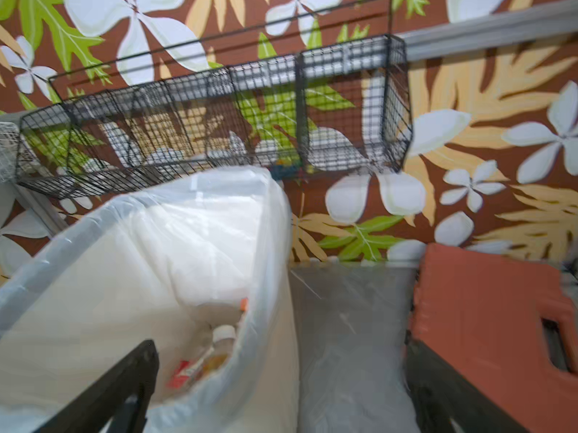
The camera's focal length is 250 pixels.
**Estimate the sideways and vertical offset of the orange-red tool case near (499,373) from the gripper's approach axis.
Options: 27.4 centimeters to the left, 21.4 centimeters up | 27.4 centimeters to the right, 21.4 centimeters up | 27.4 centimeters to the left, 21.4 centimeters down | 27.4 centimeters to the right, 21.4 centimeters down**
27.4 centimeters to the right, 21.4 centimeters down

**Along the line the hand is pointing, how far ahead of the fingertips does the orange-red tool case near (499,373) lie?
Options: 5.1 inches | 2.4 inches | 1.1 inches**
5.1 inches

